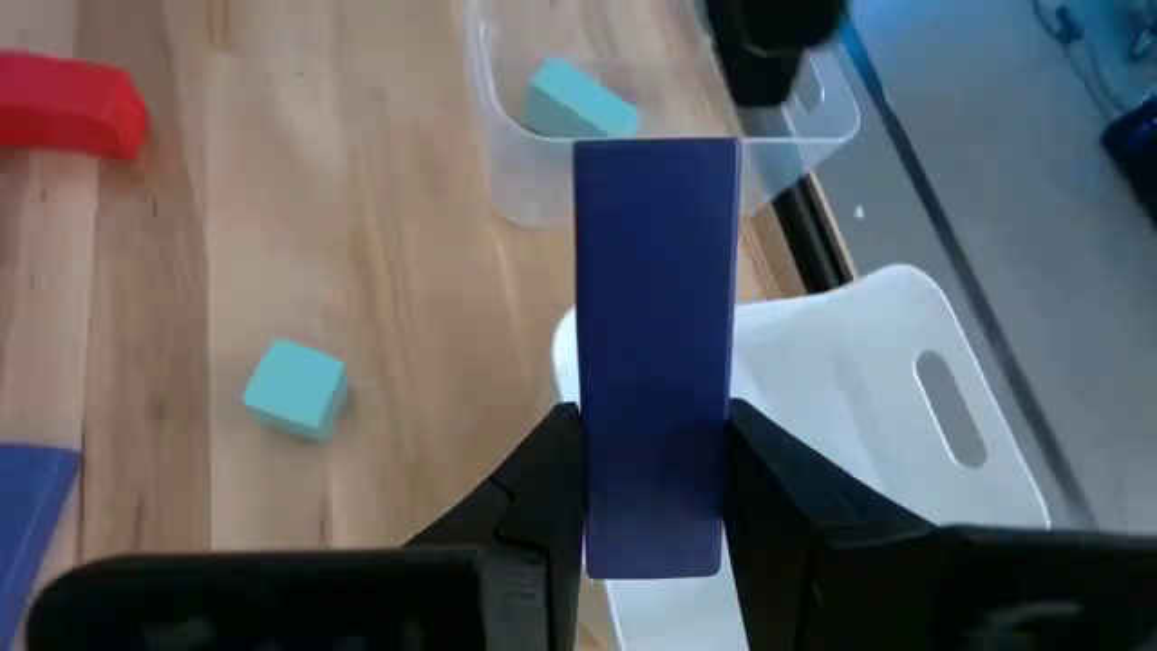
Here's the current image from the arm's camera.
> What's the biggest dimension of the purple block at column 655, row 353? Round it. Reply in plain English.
8 cm, roughly.
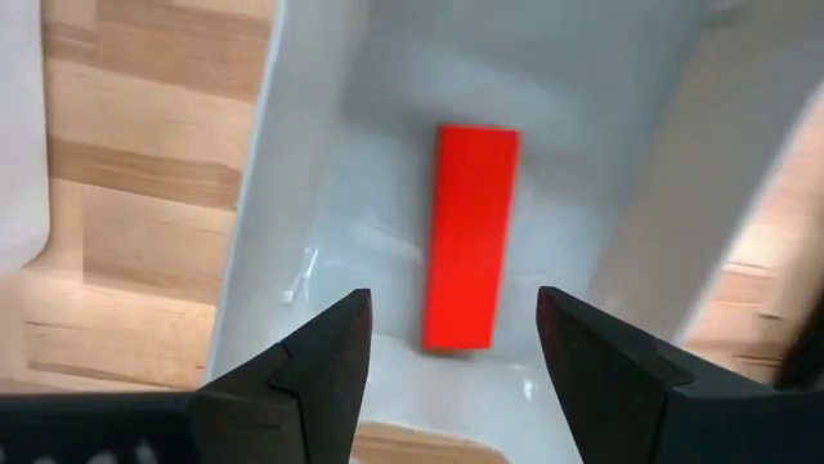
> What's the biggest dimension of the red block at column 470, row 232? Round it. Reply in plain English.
9 cm, roughly.
